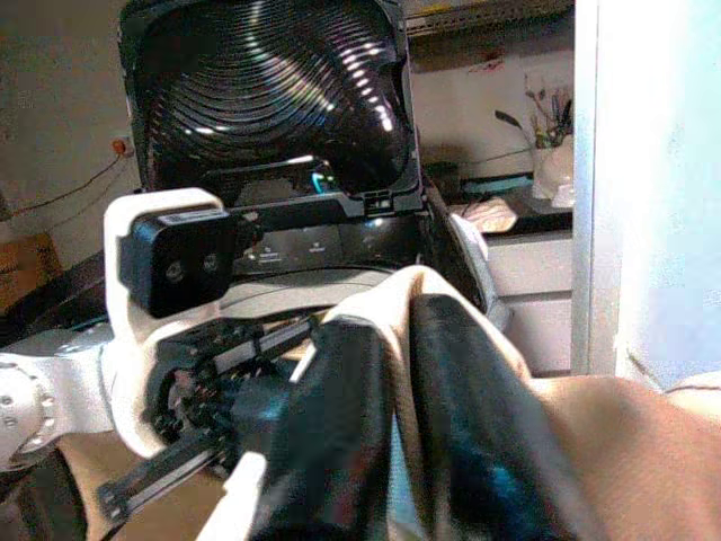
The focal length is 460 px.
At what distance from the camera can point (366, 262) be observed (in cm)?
81.0

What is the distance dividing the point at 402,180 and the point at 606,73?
1.612ft

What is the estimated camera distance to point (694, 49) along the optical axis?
0.685 ft

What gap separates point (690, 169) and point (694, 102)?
0.032 metres

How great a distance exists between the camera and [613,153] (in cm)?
27.4

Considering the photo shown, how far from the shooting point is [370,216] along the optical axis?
786mm

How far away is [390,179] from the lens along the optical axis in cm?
75.3

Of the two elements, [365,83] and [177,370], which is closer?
[177,370]

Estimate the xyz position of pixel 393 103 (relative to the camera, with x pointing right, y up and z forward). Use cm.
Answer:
(5.7, 25.2, 71.0)

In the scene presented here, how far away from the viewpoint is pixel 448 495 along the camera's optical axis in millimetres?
61

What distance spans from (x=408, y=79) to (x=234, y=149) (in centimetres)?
30.3

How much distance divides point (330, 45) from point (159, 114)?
0.302m

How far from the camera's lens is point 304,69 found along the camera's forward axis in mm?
702

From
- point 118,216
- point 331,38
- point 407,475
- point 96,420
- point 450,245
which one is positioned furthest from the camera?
point 331,38

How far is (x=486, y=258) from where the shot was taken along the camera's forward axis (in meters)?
0.552

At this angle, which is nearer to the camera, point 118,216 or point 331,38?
point 118,216

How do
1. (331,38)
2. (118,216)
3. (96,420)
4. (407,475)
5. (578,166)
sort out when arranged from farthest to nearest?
(331,38), (578,166), (96,420), (118,216), (407,475)

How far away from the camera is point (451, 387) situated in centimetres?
6.4

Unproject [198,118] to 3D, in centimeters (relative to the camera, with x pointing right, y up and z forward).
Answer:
(-25.6, 23.4, 73.1)

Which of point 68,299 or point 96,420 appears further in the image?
point 68,299

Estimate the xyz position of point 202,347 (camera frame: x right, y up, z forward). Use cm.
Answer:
(-6.0, -3.2, 17.4)

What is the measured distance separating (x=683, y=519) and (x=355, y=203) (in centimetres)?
71.4

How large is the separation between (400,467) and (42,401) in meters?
0.227
